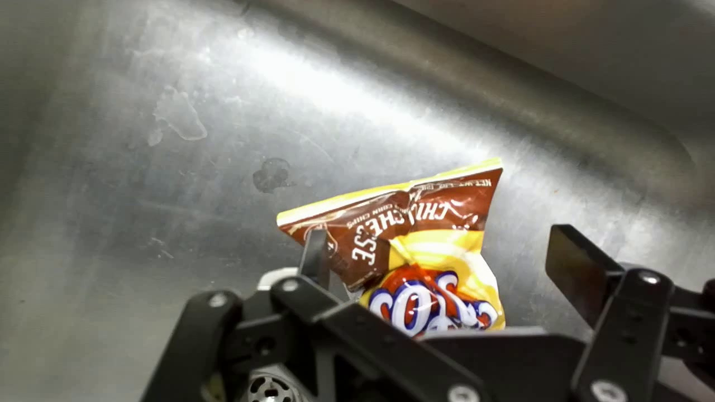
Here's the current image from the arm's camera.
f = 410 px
Q: Looking at this photo, would you say the surface at (286, 299) is nearer to the camera than the surface at (147, 336)?
A: Yep.
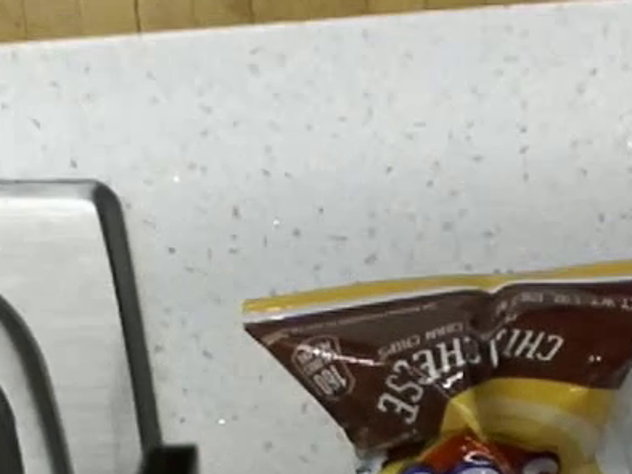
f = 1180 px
Q: Looking at this photo, would you say the surface at (106, 92) is nearer to the camera than the surface at (29, 5)?
A: Yep.
